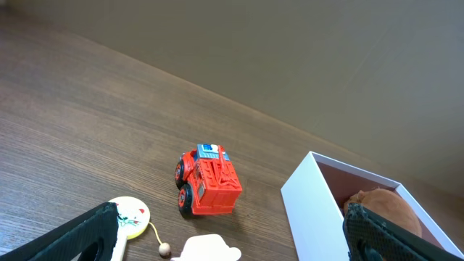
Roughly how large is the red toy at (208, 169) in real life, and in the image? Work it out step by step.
True size: about 8.4 cm
Edges: (208, 144), (208, 214)
Size in the image = 214 - 144 = 70 px
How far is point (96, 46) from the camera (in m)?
0.558
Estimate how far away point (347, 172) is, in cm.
38.1
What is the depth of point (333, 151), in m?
0.633
